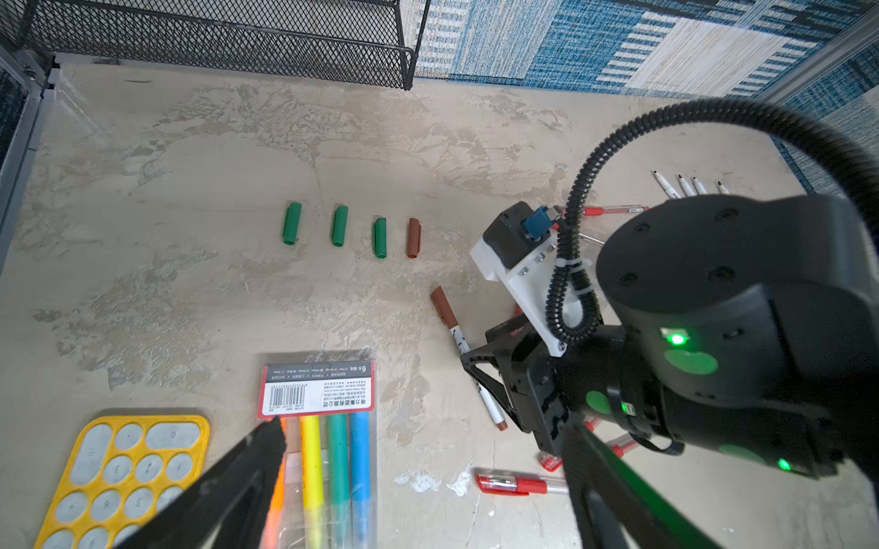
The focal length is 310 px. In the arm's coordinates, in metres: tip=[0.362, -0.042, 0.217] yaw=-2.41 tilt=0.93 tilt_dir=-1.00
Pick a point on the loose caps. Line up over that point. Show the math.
Loose caps: at (338, 225)
Where the gripper would land: (378, 428)
Offset right in the image ≈ -0.053 m
Offset up in the image ≈ 0.179 m
Image right, in the arm's axes = (cos(yaw), sin(yaw)) = (cos(-2.41), sin(-2.41)) = (-0.744, -0.668)
Image up, in the arm's axes = (-sin(yaw), cos(yaw)) = (0.668, -0.744)
Move = offset right · image right + offset up · image up = -0.053 · (-0.744, -0.668) + 0.179 · (0.668, -0.744) = (0.159, -0.098) m
Goal = tip + move = (0.362, -0.042) + (0.159, -0.098) = (0.521, -0.140) m
Length of the move = √(0.159² + (-0.098)²) = 0.187 m
Already lined up (within 0.02 m)? 0.187 ≥ 0.02, so no
